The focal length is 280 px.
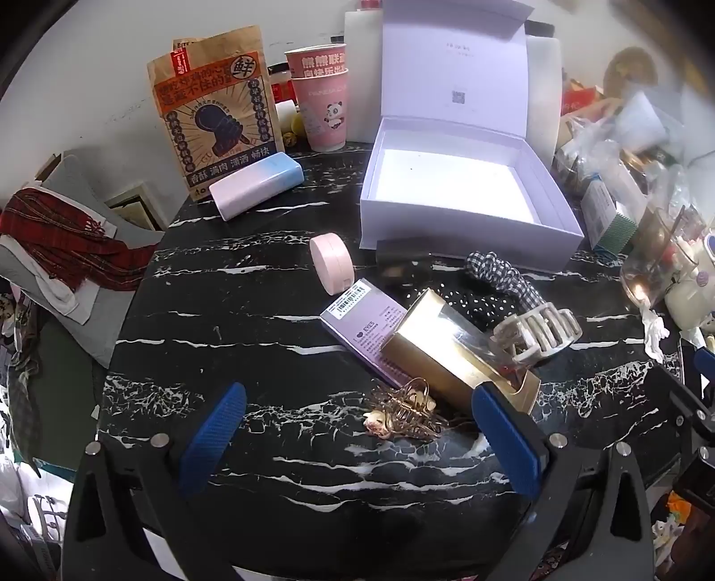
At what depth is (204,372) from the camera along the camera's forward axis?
20.7 centimetres

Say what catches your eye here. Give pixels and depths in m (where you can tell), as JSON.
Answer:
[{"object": "gold carton", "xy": [451, 353], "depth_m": 0.144}, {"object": "gold wire clip", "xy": [404, 409]}, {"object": "purple carton", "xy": [364, 319], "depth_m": 0.209}]

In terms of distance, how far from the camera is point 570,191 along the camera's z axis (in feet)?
1.027

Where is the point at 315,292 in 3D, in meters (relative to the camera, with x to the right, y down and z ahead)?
(-0.037, -0.009, 0.245)

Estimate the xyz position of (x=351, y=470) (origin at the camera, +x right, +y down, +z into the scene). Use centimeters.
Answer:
(-0.4, 11.6, 16.4)

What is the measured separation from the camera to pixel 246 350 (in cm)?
21.8

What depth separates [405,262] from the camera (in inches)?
8.19

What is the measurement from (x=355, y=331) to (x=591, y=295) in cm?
26.6

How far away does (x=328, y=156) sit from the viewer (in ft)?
1.263

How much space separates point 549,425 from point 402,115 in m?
0.418

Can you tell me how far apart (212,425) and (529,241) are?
274mm

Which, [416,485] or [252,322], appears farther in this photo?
[252,322]

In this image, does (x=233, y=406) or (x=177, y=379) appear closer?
(x=233, y=406)

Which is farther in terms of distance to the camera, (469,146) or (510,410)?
(469,146)

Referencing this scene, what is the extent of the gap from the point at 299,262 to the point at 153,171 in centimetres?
79.4

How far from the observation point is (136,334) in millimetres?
231

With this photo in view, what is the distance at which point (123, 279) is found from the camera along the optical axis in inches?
24.00

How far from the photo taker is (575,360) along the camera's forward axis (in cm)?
18.9
